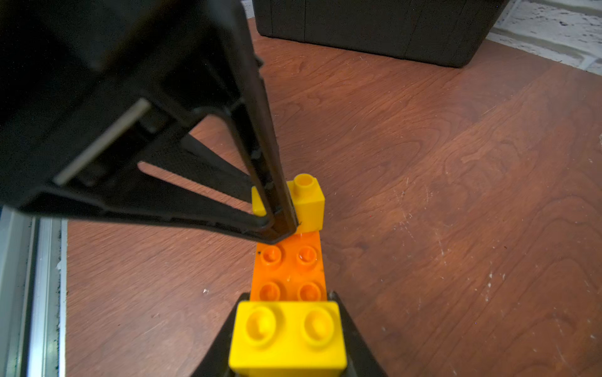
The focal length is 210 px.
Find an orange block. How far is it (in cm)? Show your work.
Location: (289, 264)
Opposite edges: (254, 266), (323, 266)
Apparent span = 323 - 254 = 69 px
Physical span ~ 2.9 cm
Depth = focal length * physical span / apparent span = 210 * 2.9 / 69 = 8.8 cm
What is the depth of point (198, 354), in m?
0.13
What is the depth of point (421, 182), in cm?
19.9
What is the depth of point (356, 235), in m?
0.17
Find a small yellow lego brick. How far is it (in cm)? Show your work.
Location: (287, 335)
Opposite edges: (232, 339), (343, 339)
Apparent span = 343 - 232 = 111 px
Physical span ~ 3.2 cm
Depth = focal length * physical span / apparent span = 210 * 3.2 / 111 = 6.1 cm
